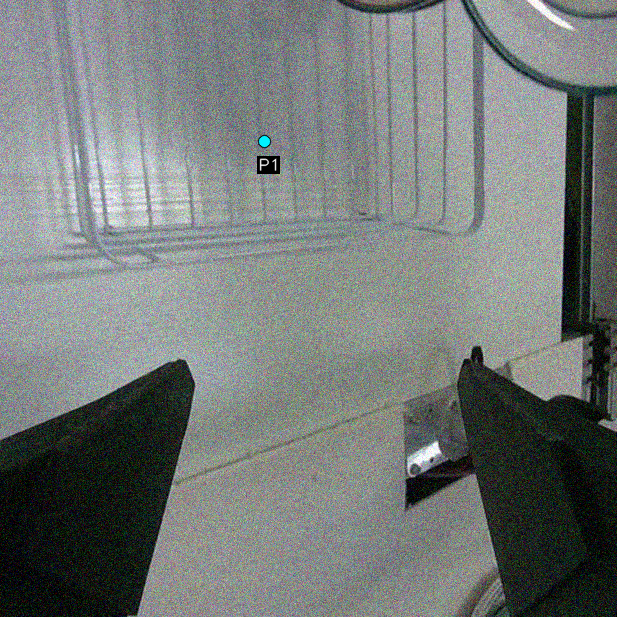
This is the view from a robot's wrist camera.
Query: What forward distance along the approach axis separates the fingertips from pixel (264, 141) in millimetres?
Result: Around 291 millimeters forward.
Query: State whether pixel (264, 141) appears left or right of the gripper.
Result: My answer: left.
